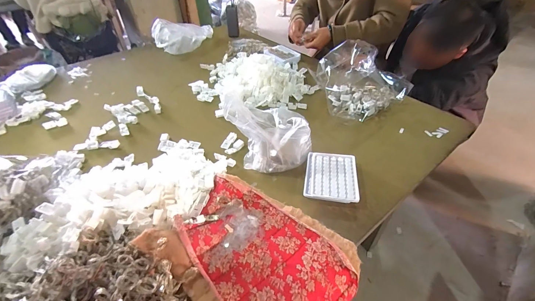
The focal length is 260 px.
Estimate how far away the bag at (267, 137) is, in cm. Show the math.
Endpoints: (226, 120), (306, 120)
True size ≈ 17.9 cm
Size in pixels = 306 - 226 = 80 px
Distance from the camera = focal length * true size / size in pixels = 260 * 17.9 / 80 = 58.2 cm
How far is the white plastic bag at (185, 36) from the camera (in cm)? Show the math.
Endpoints: (151, 28), (212, 37)
True size ≈ 26.9 cm
Size in pixels = sqrt((212 - 151)^2 + (37 - 28)^2) = 62 px
Distance from the camera = focal length * true size / size in pixels = 260 * 26.9 / 62 = 112.8 cm
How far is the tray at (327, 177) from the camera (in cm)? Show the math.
Endpoints: (304, 179), (357, 179)
True size ≈ 11.6 cm
Size in pixels = 357 - 304 = 53 px
Distance from the camera = focal length * true size / size in pixels = 260 * 11.6 / 53 = 56.9 cm
